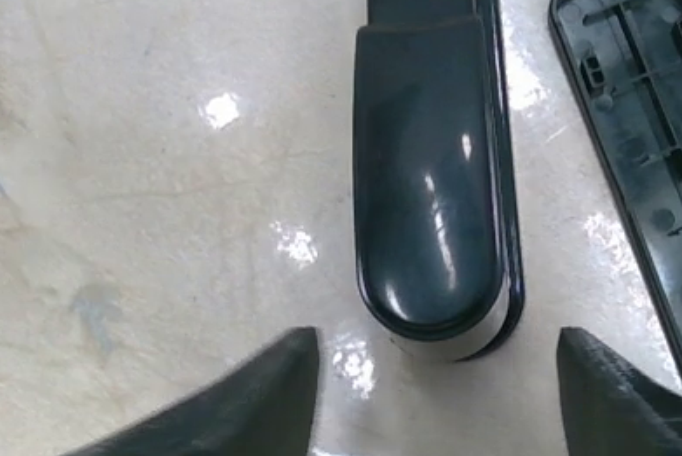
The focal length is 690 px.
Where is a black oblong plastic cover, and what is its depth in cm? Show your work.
Location: (426, 219)
Edges: (410, 30), (437, 338)
Size in pixels = √((437 − 410)² + (338 − 30)²) = 309 px
True size ≈ 5.9 cm
Distance = focal length × true size / size in pixels = 690 × 5.9 / 309 = 13.2 cm
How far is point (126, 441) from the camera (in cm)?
8.6
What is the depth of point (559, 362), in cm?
15.0
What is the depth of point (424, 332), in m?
0.12
